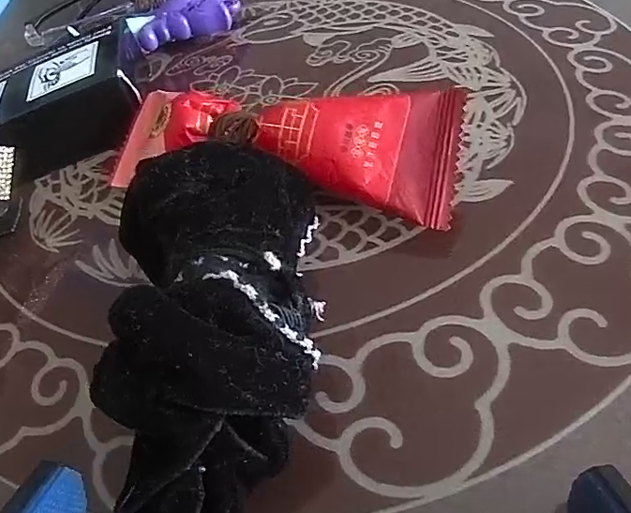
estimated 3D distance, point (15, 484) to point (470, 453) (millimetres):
153
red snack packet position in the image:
(341, 150)
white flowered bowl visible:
N
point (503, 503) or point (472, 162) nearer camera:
point (503, 503)
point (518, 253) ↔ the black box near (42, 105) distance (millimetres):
226
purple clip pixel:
(189, 19)
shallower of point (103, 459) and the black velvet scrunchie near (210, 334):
black velvet scrunchie near (210, 334)
